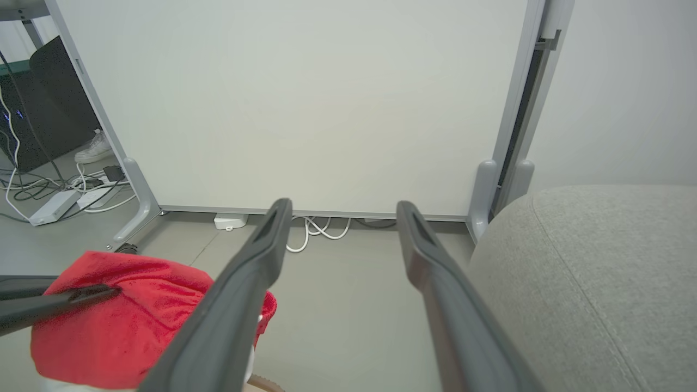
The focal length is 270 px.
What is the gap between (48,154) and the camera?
1.297 meters

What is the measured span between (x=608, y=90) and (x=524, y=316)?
0.527 meters

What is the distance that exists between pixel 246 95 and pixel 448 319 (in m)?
0.645

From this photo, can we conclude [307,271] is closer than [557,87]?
No

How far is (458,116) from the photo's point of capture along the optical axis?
56.1 centimetres

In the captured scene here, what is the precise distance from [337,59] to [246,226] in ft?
1.877

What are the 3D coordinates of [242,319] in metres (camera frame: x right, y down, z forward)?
(-0.025, 0.031, 0.066)

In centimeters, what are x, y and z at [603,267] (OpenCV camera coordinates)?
(21.7, 6.1, 21.3)

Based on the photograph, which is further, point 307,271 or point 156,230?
point 156,230

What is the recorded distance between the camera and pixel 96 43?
22.87 inches

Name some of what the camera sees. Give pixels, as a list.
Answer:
- white cable (315, 231)

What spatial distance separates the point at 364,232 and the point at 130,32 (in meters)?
0.740

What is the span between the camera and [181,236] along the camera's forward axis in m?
0.828

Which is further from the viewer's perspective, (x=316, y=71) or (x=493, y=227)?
(x=316, y=71)

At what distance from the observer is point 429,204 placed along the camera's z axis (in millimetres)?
692

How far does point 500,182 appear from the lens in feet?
2.135

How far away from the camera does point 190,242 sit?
0.798 metres

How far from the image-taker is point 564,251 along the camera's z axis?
24.4cm
